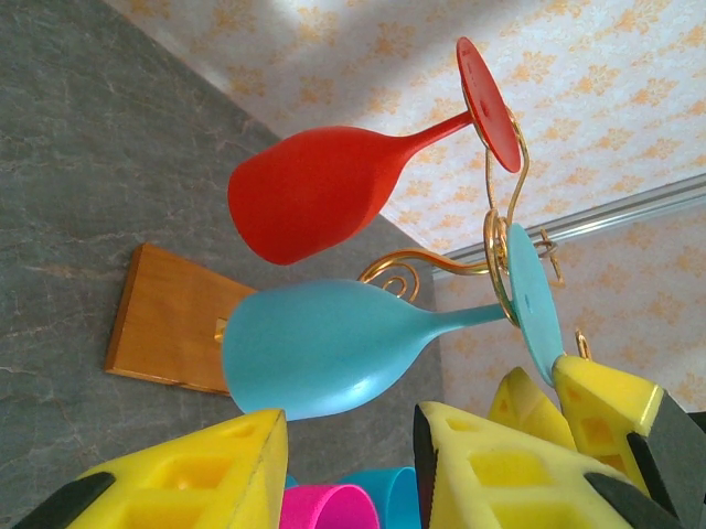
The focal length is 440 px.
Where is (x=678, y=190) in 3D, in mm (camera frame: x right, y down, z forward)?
(602, -137, 780)

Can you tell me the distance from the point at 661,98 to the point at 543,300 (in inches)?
23.35

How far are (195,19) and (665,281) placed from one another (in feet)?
2.794

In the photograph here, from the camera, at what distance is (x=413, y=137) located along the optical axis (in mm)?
250

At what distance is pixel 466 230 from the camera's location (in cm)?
94.2

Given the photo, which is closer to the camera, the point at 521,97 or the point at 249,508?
the point at 249,508

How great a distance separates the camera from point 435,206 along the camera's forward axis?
854 mm

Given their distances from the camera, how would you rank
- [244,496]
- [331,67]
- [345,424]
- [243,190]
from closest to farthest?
[244,496] < [243,190] < [331,67] < [345,424]

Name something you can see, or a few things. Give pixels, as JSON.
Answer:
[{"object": "wine glass rack", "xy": [177, 319]}]

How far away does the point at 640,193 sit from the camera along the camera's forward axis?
81.4 cm

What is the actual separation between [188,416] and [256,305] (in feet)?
0.754

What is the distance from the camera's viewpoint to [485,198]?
833mm

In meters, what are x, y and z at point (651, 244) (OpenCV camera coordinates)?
(0.566, -0.040, 0.801)

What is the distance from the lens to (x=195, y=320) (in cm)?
42.9

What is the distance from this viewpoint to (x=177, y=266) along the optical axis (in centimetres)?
42.7

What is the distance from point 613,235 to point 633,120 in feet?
0.882

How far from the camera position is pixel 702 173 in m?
0.764

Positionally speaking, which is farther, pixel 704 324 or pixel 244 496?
pixel 704 324
